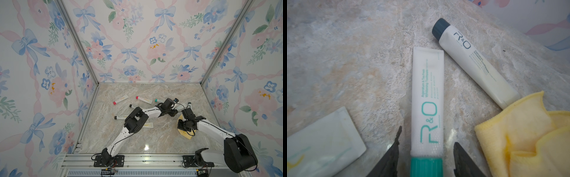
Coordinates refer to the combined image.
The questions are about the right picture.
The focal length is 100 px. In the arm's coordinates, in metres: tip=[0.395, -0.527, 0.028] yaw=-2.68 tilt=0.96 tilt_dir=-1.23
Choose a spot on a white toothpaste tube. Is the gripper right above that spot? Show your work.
White toothpaste tube: at (427, 100)
Spot straight below the gripper: (427, 144)
Offset right in the picture ≈ -0.002 m
Offset up in the picture ≈ 0.039 m
Picture right, in the arm's axes = (cos(yaw), sin(yaw)) = (cos(-2.68), sin(-2.68)) = (-0.895, -0.445)
Picture up, in the arm's axes = (-sin(yaw), cos(yaw)) = (0.445, -0.895)
Move = offset right × picture right + offset up × picture up = -0.002 × (-0.895, -0.445) + 0.039 × (0.445, -0.895) = (0.019, -0.034) m
Target = tip + move = (0.395, -0.527) + (0.019, -0.034) = (0.414, -0.561) m
Length of the move = √(0.019² + (-0.034)²) = 0.039 m
Lined up (within 0.02 m)? 0.039 ≥ 0.02, so no
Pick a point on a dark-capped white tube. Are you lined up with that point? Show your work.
Dark-capped white tube: at (476, 61)
Spot straight below the gripper: (427, 144)
Offset right in the picture ≈ 0.071 m
Offset up in the picture ≈ 0.101 m
Picture right, in the arm's axes = (cos(yaw), sin(yaw)) = (cos(-2.68), sin(-2.68)) = (-0.895, -0.445)
Picture up, in the arm's axes = (-sin(yaw), cos(yaw)) = (0.445, -0.895)
Move = offset right × picture right + offset up × picture up = 0.071 × (-0.895, -0.445) + 0.101 × (0.445, -0.895) = (-0.019, -0.122) m
Target = tip + move = (0.395, -0.527) + (-0.019, -0.122) = (0.376, -0.649) m
Length of the move = √((-0.019)² + (-0.122)²) = 0.123 m
Lined up (within 0.02 m)? 0.123 ≥ 0.02, so no
